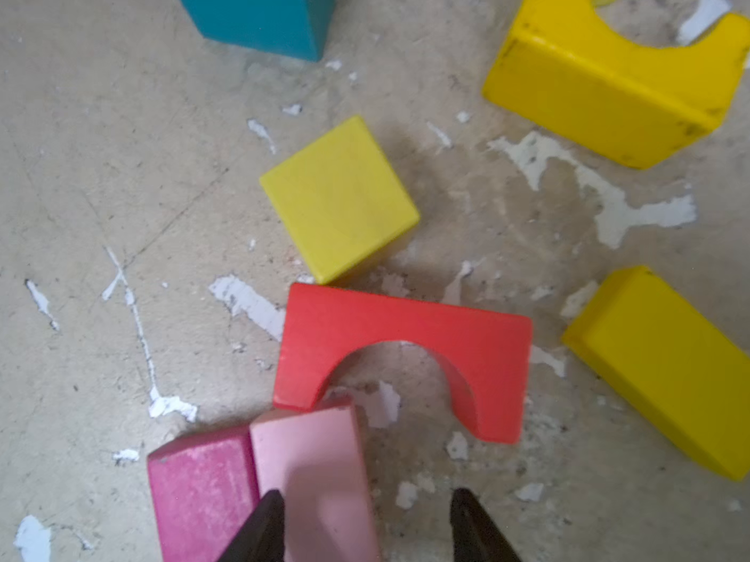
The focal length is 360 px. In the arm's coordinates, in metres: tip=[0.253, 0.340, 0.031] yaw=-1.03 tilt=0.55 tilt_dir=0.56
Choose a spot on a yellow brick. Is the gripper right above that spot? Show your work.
Yellow brick: at (660, 353)
Going straight down, the gripper lands at: (362, 500)
Offset right in the picture ≈ 0.085 m
Offset up in the picture ≈ 0.039 m
Picture right, in the arm's axes = (cos(yaw), sin(yaw)) = (cos(-1.03), sin(-1.03)) = (0.515, -0.857)
Picture up, in the arm's axes = (-sin(yaw), cos(yaw)) = (0.857, 0.515)
Move = offset right × picture right + offset up × picture up = 0.085 × (0.515, -0.857) + 0.039 × (0.857, 0.515) = (0.077, -0.053) m
Goal = tip + move = (0.253, 0.340) + (0.077, -0.053) = (0.330, 0.287) m
Length of the move = √(0.077² + (-0.053)²) = 0.093 m
Lined up (within 0.02 m)? 0.093 ≥ 0.02, so no
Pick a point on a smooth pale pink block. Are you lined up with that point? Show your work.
Smooth pale pink block: at (308, 453)
Going straight down, the gripper lands at: (362, 500)
Offset right in the picture ≈ -0.015 m
Offset up in the picture ≈ 0.012 m
Picture right, in the arm's axes = (cos(yaw), sin(yaw)) = (cos(-1.03), sin(-1.03)) = (0.515, -0.857)
Picture up, in the arm's axes = (-sin(yaw), cos(yaw)) = (0.857, 0.515)
Move = offset right × picture right + offset up × picture up = -0.015 × (0.515, -0.857) + 0.012 × (0.857, 0.515) = (0.003, 0.019) m
Goal = tip + move = (0.253, 0.340) + (0.003, 0.019) = (0.256, 0.359) m
Length of the move = √(0.003² + 0.019²) = 0.019 m
Lined up (within 0.02 m)? 0.019 < 0.02, so yes
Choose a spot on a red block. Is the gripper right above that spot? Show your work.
Red block: at (336, 320)
Going straight down, the gripper lands at: (362, 500)
Offset right in the picture ≈ -0.006 m
Offset up in the picture ≈ 0.047 m
Picture right, in the arm's axes = (cos(yaw), sin(yaw)) = (cos(-1.03), sin(-1.03)) = (0.515, -0.857)
Picture up, in the arm's axes = (-sin(yaw), cos(yaw)) = (0.857, 0.515)
Move = offset right × picture right + offset up × picture up = -0.006 × (0.515, -0.857) + 0.047 × (0.857, 0.515) = (0.037, 0.029) m
Goal = tip + move = (0.253, 0.340) + (0.037, 0.029) = (0.290, 0.369) m
Length of the move = √(0.037² + 0.029²) = 0.047 m
Lined up (within 0.02 m)? 0.047 ≥ 0.02, so no
